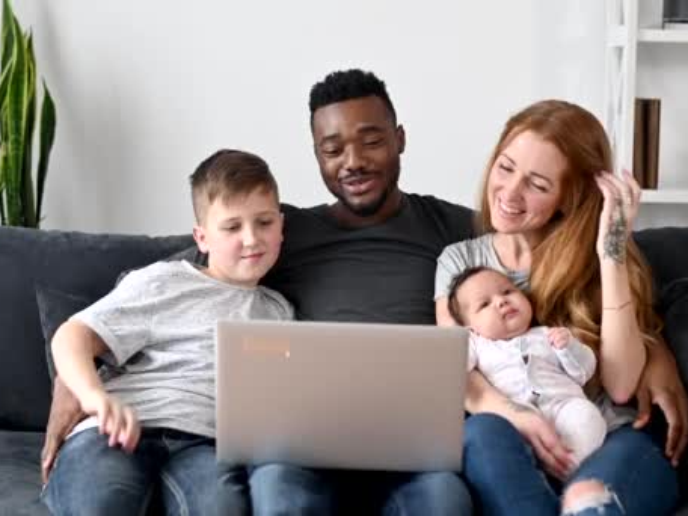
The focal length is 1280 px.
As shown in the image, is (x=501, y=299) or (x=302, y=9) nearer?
(x=501, y=299)

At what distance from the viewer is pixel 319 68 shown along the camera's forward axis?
372 cm

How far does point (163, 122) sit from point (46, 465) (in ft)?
5.88

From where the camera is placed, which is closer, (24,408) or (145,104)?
(24,408)

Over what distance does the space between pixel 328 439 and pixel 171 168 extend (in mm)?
1987

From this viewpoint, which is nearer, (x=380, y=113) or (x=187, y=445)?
(x=187, y=445)

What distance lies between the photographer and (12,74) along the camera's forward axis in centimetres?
351

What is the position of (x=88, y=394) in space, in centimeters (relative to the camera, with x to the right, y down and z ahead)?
(-41, 22, 206)

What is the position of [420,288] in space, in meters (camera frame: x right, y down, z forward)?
(0.15, 0.06, 2.43)

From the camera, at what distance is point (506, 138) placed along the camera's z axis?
7.79 ft

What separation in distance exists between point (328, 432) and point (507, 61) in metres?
2.03

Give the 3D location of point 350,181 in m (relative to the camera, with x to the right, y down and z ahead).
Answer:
(0.01, -0.15, 2.51)

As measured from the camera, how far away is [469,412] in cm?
220

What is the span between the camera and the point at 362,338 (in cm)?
183

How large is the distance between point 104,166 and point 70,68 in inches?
11.9

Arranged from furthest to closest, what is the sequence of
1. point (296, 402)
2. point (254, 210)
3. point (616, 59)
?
point (616, 59) → point (254, 210) → point (296, 402)

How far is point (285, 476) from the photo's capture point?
6.36 feet

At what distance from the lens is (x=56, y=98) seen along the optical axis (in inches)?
149

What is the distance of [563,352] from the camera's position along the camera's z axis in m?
2.13

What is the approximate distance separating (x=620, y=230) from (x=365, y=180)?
54 centimetres

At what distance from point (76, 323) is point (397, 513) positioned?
2.11 feet

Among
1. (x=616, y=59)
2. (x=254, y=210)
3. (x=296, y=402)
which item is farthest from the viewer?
(x=616, y=59)

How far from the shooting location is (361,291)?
2.42m
